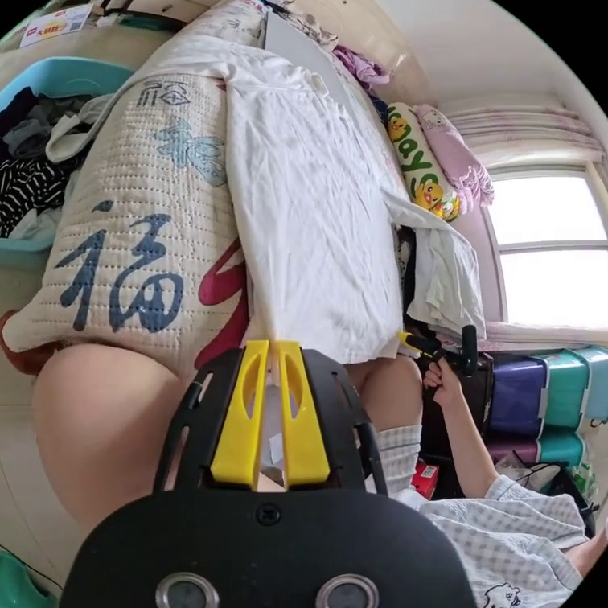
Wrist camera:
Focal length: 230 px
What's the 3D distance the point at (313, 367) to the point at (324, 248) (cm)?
The distance is about 24.6 cm.

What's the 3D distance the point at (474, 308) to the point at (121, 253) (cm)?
The distance is about 94.1 cm.

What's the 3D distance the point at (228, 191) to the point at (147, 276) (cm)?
The distance is about 13.0 cm.

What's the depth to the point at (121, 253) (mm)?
That's 132 mm.

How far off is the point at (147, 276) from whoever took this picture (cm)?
Estimated at 14.2 cm.

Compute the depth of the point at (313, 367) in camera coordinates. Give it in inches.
Around 4.0 in.

